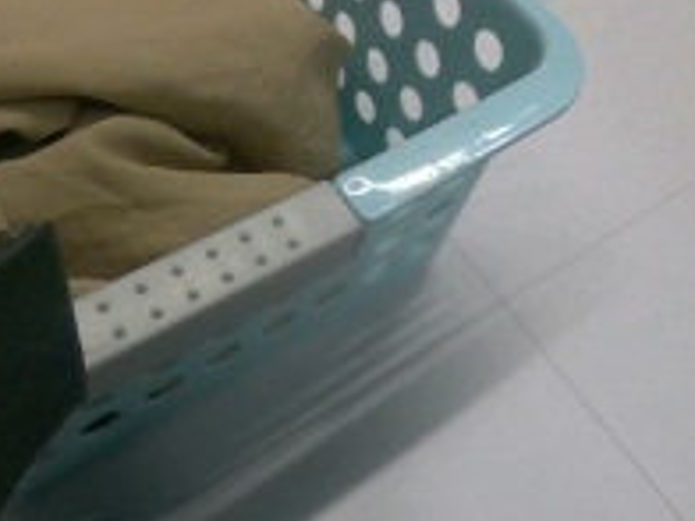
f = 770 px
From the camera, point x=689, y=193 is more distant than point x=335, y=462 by 6.4 cm.
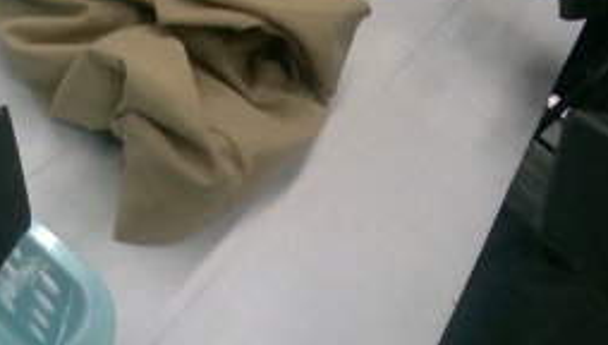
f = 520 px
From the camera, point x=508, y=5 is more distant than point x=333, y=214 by 21.8 cm.
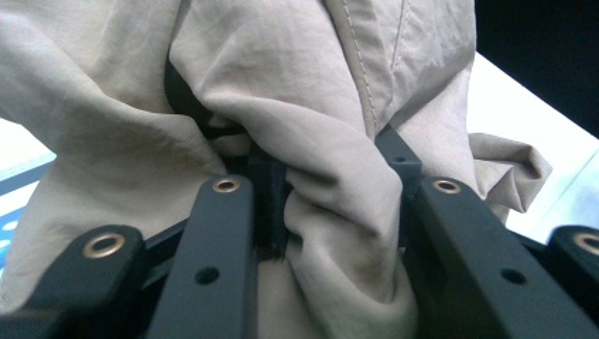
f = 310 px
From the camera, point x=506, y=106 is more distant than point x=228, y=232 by 41.4 cm.
